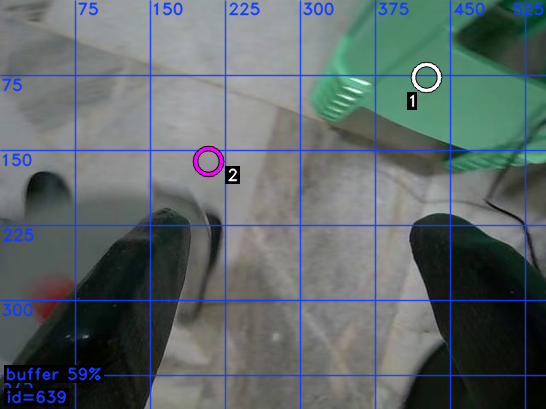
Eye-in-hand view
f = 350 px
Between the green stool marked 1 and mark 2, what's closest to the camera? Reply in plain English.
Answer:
The green stool marked 1 is nearer the lens.
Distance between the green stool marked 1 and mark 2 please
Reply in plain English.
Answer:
About 15.1 inches, straight-line.
